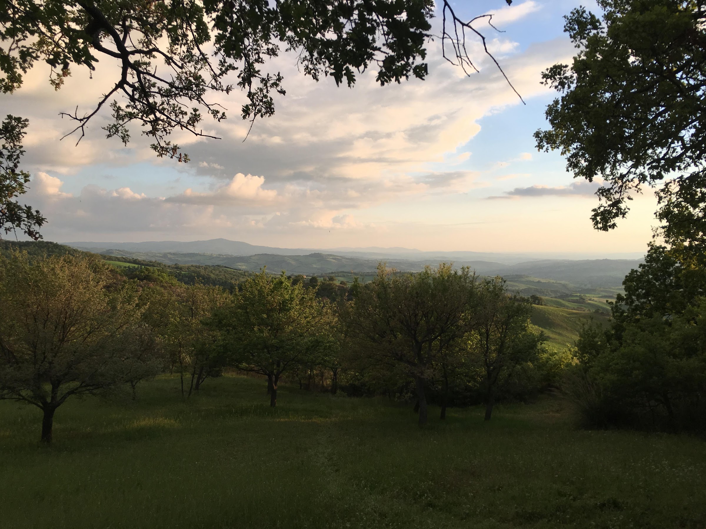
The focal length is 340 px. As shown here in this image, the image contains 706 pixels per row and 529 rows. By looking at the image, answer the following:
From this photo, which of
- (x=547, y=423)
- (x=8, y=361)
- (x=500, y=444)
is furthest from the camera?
(x=547, y=423)

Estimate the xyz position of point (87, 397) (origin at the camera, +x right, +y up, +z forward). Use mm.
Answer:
(-23502, -11784, 30031)

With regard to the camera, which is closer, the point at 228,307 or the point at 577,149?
the point at 577,149

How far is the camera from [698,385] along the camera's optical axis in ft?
58.2

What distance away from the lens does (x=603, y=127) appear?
32.9ft

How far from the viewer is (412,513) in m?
9.71

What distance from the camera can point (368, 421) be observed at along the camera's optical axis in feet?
84.6

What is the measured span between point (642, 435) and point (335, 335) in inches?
1092

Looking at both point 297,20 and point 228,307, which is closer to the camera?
point 297,20

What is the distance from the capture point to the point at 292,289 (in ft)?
122

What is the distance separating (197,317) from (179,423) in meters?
17.3

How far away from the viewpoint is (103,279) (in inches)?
1325

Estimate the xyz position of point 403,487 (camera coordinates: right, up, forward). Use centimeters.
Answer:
(176, -775, 1178)

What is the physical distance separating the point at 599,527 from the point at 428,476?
5501 mm

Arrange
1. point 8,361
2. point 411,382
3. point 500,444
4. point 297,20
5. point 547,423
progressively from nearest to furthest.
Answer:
point 297,20 → point 500,444 → point 8,361 → point 547,423 → point 411,382

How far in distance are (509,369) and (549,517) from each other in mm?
18753

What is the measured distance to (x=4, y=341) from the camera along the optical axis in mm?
21328

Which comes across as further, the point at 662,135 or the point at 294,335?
the point at 294,335

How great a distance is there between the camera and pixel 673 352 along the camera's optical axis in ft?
62.5

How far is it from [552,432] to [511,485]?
11.9m

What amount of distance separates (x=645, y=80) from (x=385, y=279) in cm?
1875

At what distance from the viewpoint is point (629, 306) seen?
25.9m

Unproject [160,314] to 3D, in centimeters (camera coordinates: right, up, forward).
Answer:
(-2828, -742, 4991)
